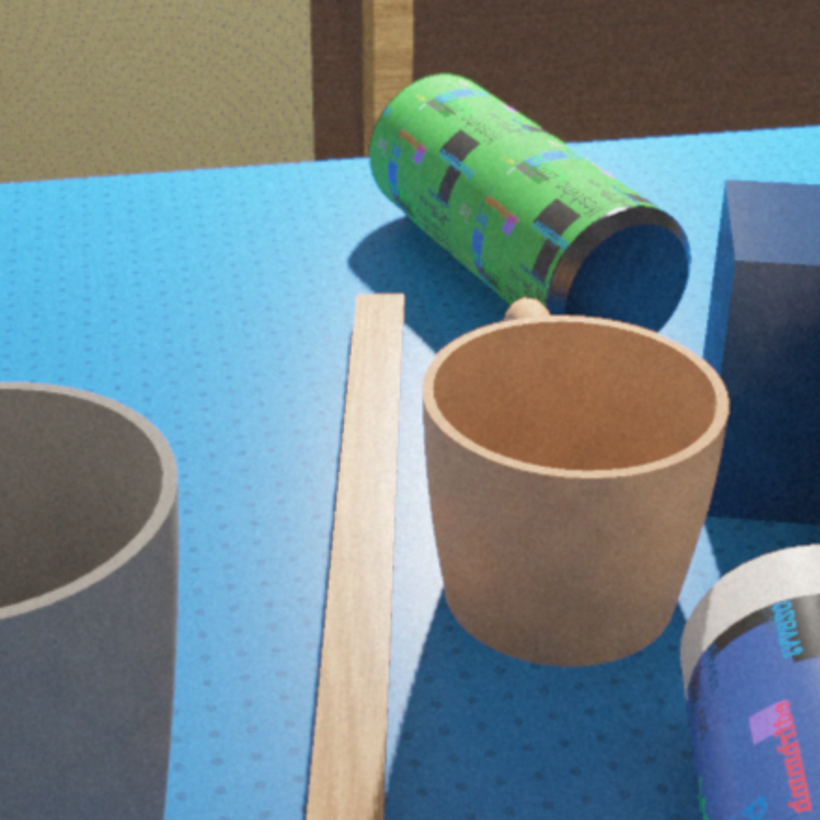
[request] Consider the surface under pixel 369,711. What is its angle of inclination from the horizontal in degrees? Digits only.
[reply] 0
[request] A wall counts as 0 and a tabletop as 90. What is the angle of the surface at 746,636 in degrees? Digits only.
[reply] 47
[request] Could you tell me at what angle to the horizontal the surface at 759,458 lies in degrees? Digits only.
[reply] 90
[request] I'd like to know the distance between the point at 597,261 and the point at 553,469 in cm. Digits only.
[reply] 14.1
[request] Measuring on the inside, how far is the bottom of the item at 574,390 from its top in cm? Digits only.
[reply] 5.6
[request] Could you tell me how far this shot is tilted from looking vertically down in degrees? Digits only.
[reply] 57
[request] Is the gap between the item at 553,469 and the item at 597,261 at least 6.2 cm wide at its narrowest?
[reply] no
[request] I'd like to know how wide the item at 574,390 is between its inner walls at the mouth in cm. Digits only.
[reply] 6.6
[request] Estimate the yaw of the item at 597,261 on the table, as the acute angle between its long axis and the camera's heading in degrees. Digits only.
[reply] 27
